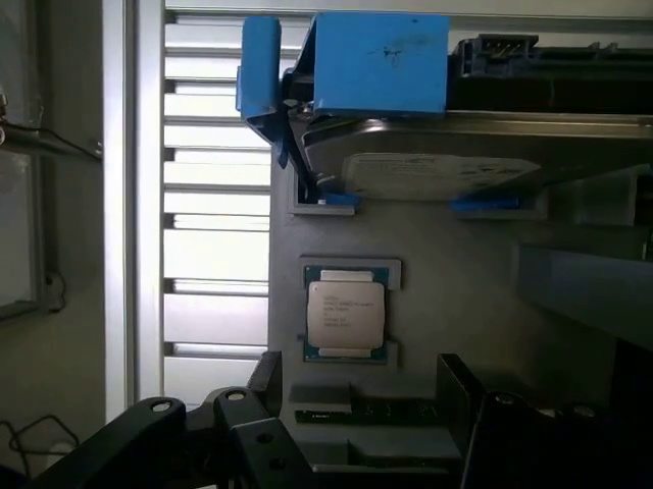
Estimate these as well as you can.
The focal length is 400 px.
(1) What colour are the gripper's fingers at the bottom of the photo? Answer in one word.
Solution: Black
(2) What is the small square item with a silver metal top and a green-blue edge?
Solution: A computer processor (CPU)
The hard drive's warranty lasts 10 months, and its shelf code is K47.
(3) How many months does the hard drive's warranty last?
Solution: The hard drive's warranty lasts 10 months.
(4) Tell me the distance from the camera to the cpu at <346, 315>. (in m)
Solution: 0.221 m
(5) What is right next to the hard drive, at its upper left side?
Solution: A blue bracket-like part is right next to the hard drive.
